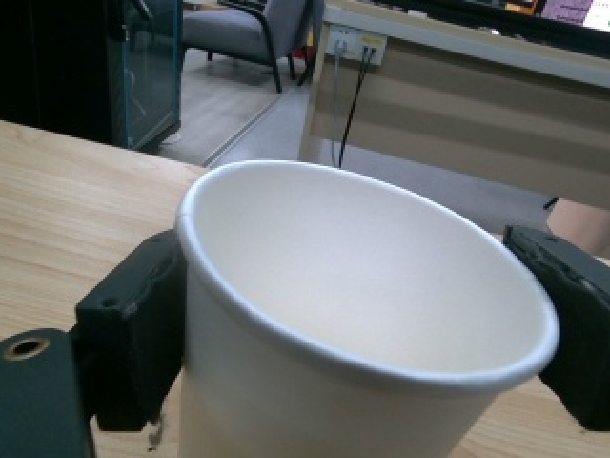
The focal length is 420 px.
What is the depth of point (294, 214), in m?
0.104
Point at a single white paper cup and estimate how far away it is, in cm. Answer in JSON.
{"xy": [361, 323], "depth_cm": 10.6}
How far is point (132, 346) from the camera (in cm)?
6.6
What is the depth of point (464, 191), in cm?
206.6
